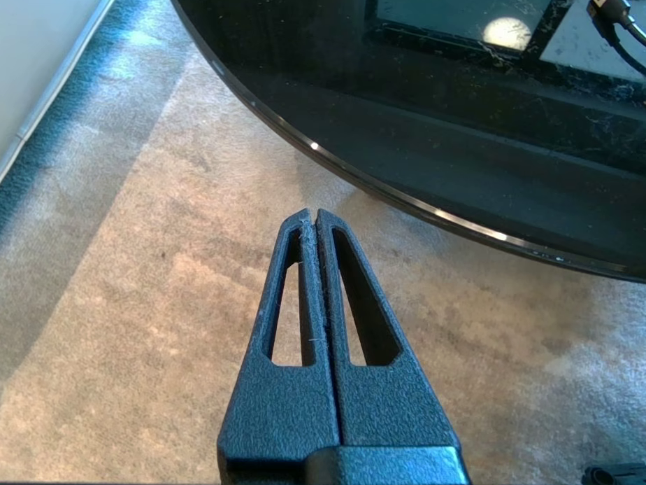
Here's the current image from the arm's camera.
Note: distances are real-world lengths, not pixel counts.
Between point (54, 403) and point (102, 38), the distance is 741 mm.
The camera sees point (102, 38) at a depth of 910 mm.
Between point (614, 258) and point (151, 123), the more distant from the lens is point (151, 123).
